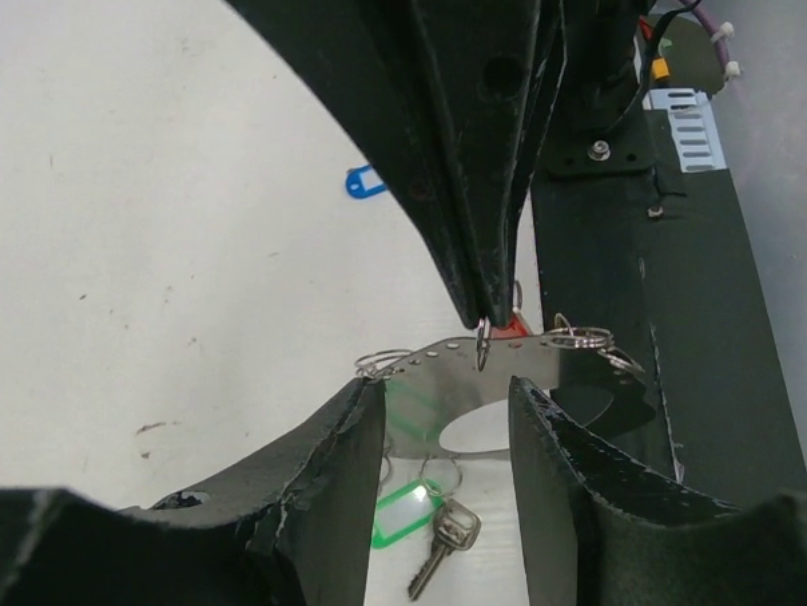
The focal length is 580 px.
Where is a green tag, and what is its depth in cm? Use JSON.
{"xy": [405, 509], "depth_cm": 30.7}
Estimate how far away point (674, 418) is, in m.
0.316
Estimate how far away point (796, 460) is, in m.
0.303
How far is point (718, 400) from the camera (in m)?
0.318
